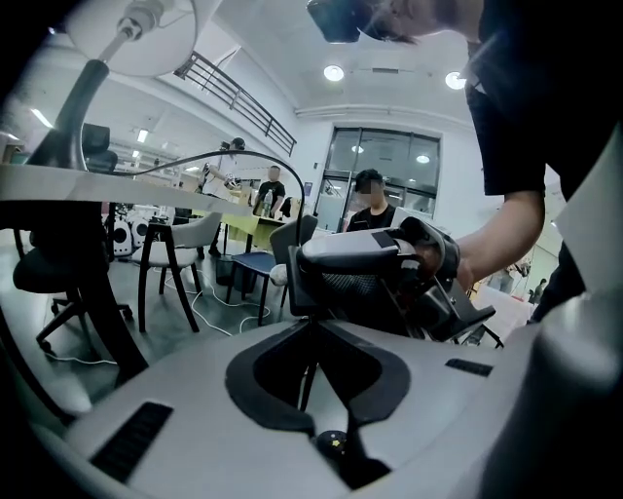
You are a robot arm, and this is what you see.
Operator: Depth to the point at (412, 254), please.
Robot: 12 centimeters
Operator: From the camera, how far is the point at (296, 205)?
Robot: 430 centimeters
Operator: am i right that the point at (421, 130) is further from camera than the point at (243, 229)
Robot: Yes
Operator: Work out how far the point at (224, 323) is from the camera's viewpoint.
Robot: 84 centimeters
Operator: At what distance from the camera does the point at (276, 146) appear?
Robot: 369 centimeters
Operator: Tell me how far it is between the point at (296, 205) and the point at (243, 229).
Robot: 339 centimeters
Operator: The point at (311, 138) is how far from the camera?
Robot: 422 centimeters
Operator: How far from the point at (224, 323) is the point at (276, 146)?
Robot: 449 centimeters
